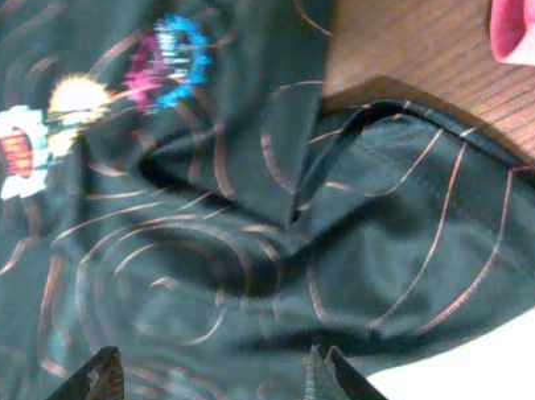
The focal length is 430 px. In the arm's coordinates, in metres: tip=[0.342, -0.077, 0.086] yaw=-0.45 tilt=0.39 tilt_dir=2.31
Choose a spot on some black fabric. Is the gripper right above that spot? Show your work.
Black fabric: pixel (86, 186)
Spot straight below the gripper: (295, 245)
Error right in the picture ≈ -0.104 m
Error up in the picture ≈ 0.016 m
Picture right, in the arm's axes = (cos(yaw), sin(yaw)) = (cos(-0.45), sin(-0.45)) = (0.900, -0.435)
Picture up, in the arm's axes = (-sin(yaw), cos(yaw)) = (0.435, 0.900)
Move = error right · picture right + error up · picture up = -0.104 · (0.900, -0.435) + 0.016 · (0.435, 0.900) = (-0.087, 0.060) m
Target = tip + move = (0.342, -0.077) + (-0.087, 0.060) = (0.255, -0.017) m
Length of the move = √((-0.087)² + 0.060²) = 0.106 m
Lined up (within 0.02 m)? 0.106 ≥ 0.02, so no
